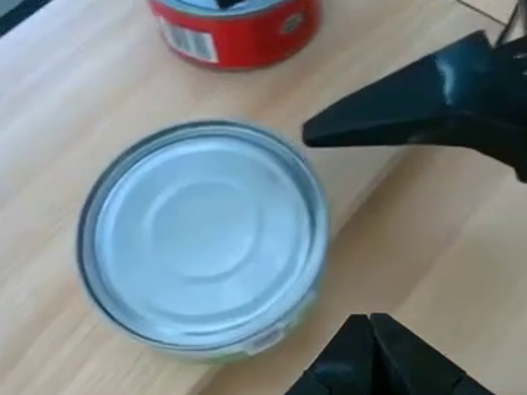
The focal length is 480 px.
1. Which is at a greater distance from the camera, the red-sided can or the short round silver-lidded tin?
red-sided can
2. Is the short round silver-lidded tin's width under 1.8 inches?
no
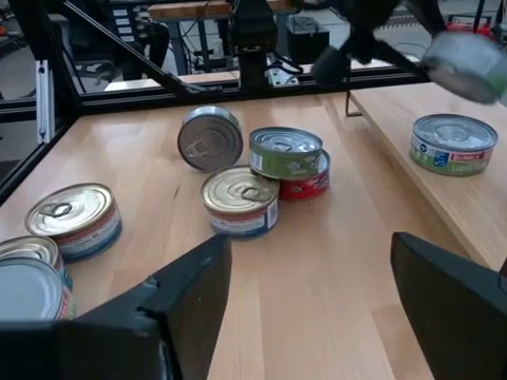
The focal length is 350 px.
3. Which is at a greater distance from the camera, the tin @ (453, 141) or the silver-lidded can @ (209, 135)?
silver-lidded can
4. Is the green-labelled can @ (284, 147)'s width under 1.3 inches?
no
